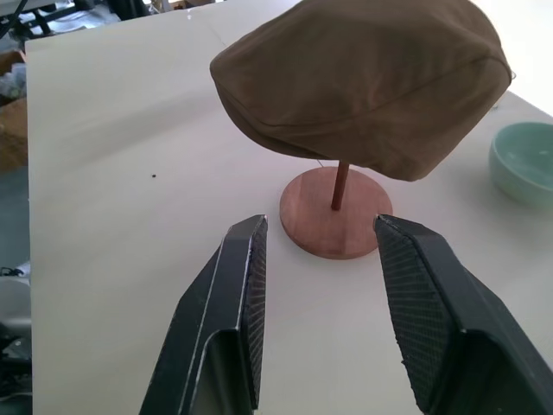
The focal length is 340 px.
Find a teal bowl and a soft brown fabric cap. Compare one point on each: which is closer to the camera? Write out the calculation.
Teal bowl: pixel (511, 176), depth ≈ 41.2 cm
Soft brown fabric cap: pixel (377, 86), depth ≈ 22.2 cm
Compare the depths: 22.2 < 41.2
Answer: soft brown fabric cap
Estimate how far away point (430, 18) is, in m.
0.219
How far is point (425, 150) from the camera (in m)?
0.239
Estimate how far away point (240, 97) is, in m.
0.261
